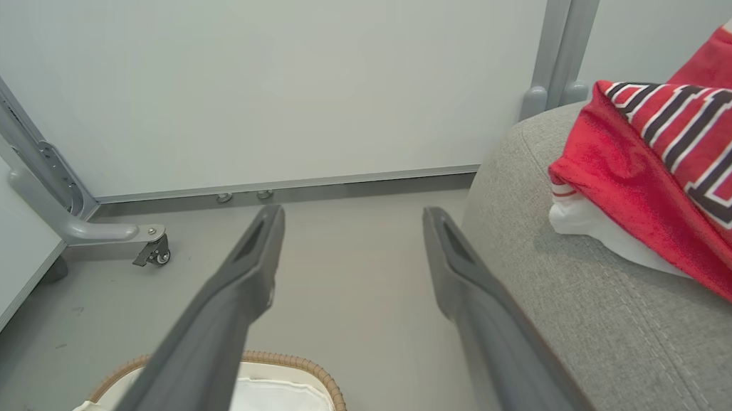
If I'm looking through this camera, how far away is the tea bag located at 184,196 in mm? I can't spot any tea bag.
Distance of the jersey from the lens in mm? 179 millimeters
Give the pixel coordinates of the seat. 597,331
